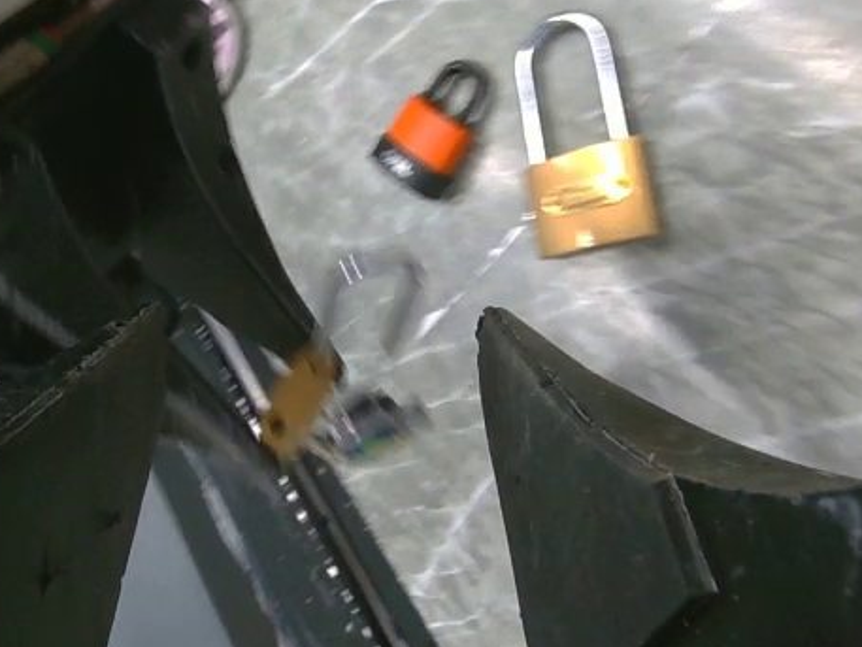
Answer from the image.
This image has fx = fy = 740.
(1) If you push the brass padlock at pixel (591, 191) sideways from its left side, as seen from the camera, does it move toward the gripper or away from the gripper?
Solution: away from the gripper
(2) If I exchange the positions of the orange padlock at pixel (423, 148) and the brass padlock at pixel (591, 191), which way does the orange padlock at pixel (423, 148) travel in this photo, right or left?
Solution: right
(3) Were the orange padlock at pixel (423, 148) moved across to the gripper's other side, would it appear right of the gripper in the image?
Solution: no
